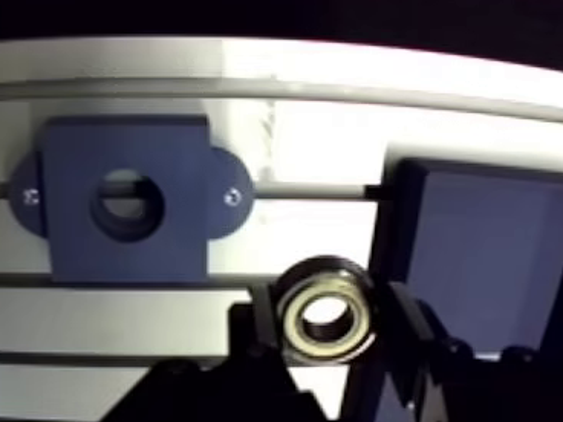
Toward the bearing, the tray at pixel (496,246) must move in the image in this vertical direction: down.
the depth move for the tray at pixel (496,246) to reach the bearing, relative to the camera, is closer
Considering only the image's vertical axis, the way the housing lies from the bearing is up.
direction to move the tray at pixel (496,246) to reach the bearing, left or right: left
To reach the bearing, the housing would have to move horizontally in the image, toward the right.
